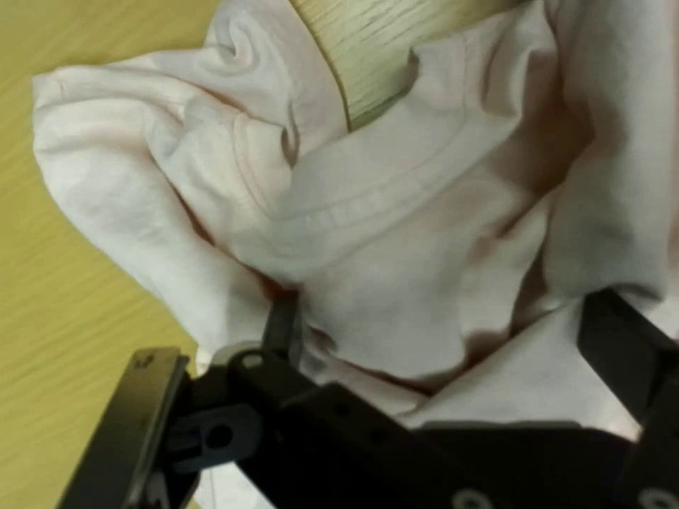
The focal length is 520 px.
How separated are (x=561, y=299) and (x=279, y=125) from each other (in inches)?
4.66

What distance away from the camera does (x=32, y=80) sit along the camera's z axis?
0.220m

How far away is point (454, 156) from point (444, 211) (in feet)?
0.061

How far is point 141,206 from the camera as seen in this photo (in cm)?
19.5

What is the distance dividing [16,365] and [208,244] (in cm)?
15.8

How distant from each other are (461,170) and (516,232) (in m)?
0.028

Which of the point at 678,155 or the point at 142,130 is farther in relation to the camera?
the point at 142,130

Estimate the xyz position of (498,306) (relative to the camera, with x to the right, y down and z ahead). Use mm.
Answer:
(50, 17, 163)

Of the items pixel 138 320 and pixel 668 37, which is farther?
pixel 138 320

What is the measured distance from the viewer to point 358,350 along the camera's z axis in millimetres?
172

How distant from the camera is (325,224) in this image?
0.581 ft

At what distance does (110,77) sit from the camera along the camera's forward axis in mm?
207

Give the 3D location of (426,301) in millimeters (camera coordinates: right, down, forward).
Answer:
(28, 15, 168)

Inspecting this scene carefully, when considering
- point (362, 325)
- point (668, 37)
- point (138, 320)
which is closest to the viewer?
point (668, 37)

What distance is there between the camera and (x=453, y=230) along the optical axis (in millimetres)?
170

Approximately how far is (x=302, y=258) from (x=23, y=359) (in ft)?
0.612

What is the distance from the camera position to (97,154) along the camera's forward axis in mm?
197

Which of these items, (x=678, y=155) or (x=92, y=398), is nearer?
(x=678, y=155)

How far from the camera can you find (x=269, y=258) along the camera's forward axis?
0.609 ft

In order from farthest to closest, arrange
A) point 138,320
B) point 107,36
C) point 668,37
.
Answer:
point 138,320 > point 107,36 > point 668,37

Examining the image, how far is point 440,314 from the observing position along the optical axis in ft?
0.547

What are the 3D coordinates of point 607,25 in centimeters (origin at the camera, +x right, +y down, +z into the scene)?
(7.3, -6.2, 13.9)

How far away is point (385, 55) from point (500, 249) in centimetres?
8.8
